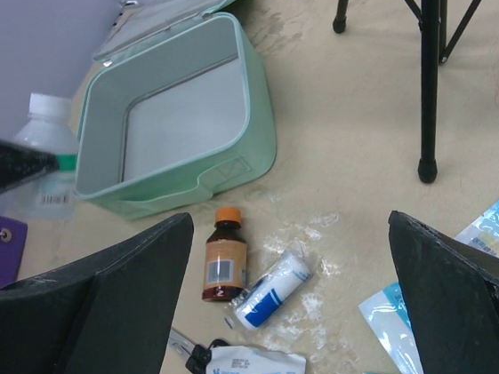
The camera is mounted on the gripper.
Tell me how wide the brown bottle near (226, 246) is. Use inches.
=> About 1.6 in.
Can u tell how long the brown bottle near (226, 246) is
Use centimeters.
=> About 9.9 cm.
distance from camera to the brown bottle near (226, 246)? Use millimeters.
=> About 363 mm.
